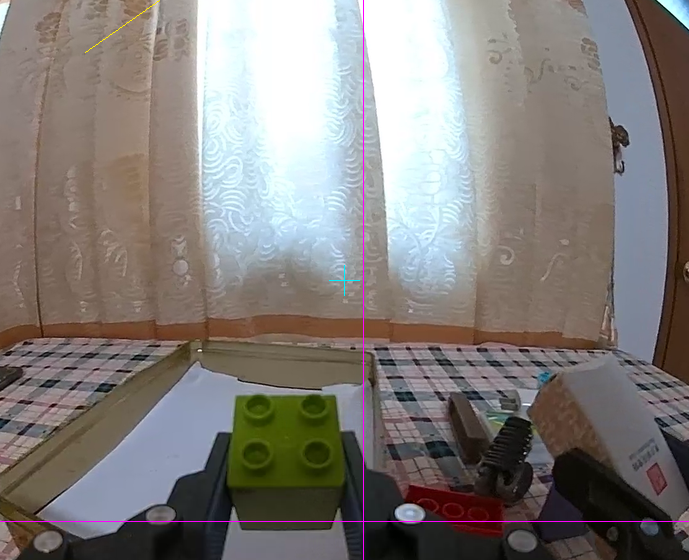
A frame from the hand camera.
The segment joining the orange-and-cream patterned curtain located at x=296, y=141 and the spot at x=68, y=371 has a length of 18 inches.
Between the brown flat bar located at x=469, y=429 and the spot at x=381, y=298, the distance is 13 inches.
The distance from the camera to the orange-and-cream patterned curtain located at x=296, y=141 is 21 inches.
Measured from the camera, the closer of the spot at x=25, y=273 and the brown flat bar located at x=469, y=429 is the brown flat bar located at x=469, y=429.
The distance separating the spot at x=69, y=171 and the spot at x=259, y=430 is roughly 23 inches.
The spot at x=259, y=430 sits 4 inches from the camera.
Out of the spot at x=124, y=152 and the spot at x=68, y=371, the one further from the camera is the spot at x=124, y=152.
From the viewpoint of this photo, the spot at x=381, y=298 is 23 inches away.
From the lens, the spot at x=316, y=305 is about 23 inches away.
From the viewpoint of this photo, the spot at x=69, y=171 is 18 inches away.
